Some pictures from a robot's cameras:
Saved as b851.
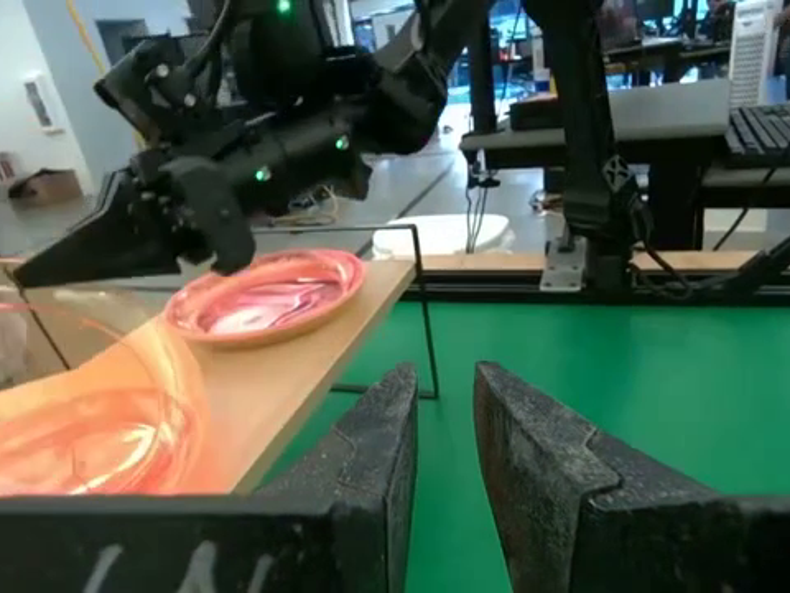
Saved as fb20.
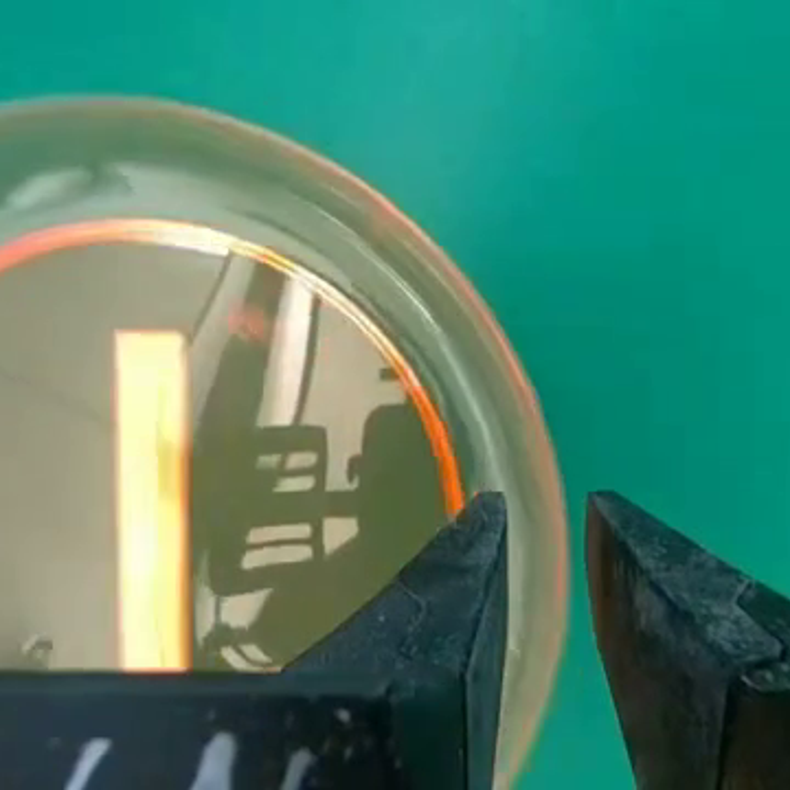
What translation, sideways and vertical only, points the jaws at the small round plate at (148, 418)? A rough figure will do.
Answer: To center the small round plate at (148, 418) on the tool axis, the gripper moves 8cm to the left and 0cm up.
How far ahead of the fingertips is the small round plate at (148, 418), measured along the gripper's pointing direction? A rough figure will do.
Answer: Only counting the approach direction, the small round plate at (148, 418) is forward of the fingertip plane by 3cm.
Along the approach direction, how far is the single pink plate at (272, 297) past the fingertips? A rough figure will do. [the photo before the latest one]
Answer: Along where the gripper points, the separation between its tips and the single pink plate at (272, 297) is 31cm.
